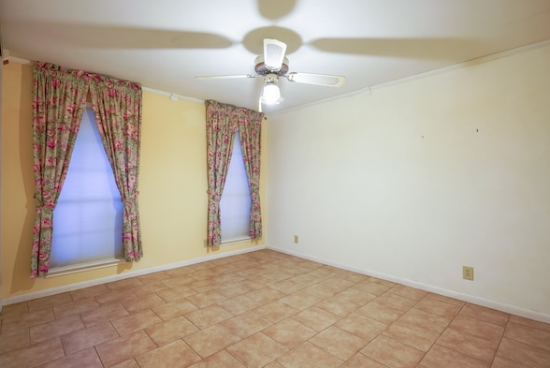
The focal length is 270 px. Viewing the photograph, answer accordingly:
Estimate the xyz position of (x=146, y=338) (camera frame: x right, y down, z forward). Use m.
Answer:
(-1.02, 1.23, 2.14)

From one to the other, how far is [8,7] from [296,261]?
4.05 m

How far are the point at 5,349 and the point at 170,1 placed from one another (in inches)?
110

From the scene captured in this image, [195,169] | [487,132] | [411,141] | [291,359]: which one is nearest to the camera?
[291,359]

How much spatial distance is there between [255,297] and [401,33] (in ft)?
9.42

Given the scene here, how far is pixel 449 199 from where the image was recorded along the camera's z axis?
2881 millimetres

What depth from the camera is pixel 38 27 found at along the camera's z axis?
2.15 metres

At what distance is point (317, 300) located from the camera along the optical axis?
112 inches

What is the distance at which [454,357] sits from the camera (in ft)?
6.34

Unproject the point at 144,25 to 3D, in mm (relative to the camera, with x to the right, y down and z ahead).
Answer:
(-1031, -1252, 2094)

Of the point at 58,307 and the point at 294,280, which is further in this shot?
the point at 294,280

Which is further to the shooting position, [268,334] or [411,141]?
[411,141]

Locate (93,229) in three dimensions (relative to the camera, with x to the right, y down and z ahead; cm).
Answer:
(-220, 55, 323)

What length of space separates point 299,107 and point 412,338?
11.3ft

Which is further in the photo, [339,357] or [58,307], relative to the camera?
[58,307]

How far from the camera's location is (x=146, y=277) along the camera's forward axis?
3.47m

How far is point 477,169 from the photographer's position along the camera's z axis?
106 inches

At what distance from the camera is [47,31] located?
220cm

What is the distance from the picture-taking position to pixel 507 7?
1.87 m

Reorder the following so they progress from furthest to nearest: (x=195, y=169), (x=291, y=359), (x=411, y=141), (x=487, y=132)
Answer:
(x=195, y=169) > (x=411, y=141) > (x=487, y=132) > (x=291, y=359)

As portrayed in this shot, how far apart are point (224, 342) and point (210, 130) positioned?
2.93 metres

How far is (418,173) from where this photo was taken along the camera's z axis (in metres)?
3.10

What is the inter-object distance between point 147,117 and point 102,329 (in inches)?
98.5
